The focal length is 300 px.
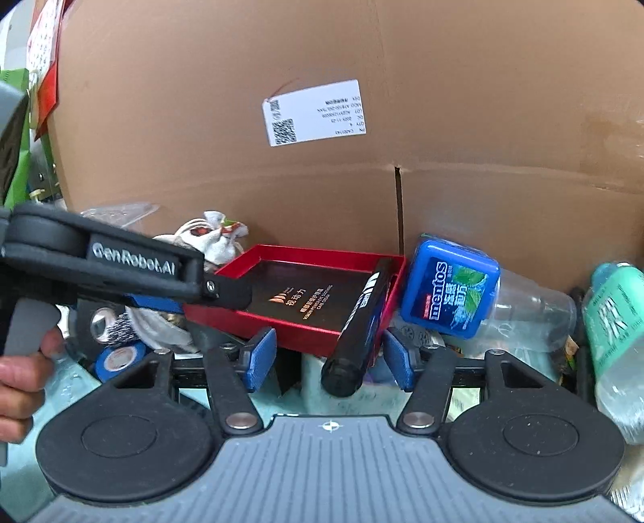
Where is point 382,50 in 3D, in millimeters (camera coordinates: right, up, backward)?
(35, 143, -168)

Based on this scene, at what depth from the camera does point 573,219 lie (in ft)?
0.569

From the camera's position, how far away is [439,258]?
0.567 ft

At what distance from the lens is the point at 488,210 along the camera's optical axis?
7.80 inches

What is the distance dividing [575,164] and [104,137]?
523mm

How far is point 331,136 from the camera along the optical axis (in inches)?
8.36

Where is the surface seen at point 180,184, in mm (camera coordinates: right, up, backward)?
(-162, 81, -289)

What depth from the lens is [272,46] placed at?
18.8cm

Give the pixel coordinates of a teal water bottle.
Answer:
(616,334)

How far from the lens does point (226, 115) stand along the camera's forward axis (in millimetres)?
231

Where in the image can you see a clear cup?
(531,309)

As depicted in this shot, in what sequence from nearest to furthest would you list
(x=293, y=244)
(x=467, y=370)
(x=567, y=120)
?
(x=467, y=370), (x=567, y=120), (x=293, y=244)

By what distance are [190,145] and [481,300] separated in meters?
0.284

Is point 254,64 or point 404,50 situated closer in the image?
point 404,50

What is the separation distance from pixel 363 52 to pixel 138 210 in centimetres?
27.9

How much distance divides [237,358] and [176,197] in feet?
0.891

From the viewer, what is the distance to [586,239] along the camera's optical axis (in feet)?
0.573

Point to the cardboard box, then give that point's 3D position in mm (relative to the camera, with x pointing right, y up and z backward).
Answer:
[362,160], at (23, 74, -214)

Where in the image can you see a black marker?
(358,326)

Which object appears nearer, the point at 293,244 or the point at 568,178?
the point at 568,178

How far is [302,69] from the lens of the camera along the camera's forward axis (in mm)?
192
